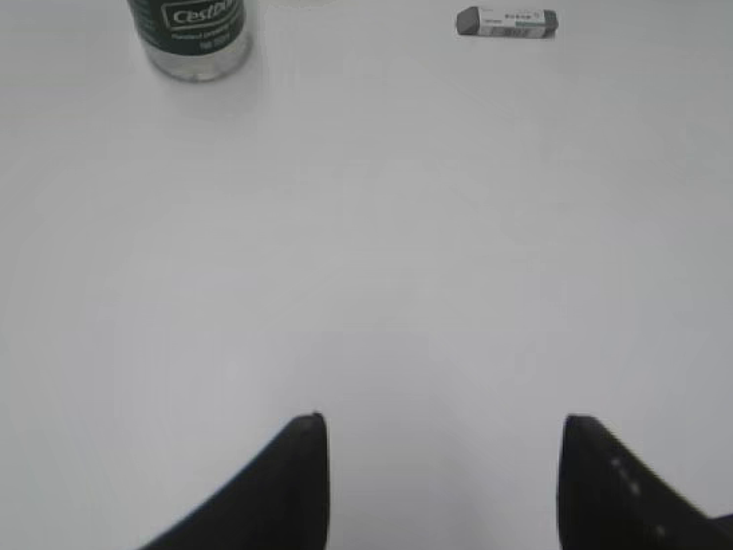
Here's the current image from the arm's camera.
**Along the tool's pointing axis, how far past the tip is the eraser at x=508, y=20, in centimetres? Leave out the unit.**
35.6

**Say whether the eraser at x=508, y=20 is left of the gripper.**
Nope.

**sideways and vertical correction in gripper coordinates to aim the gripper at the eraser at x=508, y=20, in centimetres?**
right: 4.6, up: 7.8

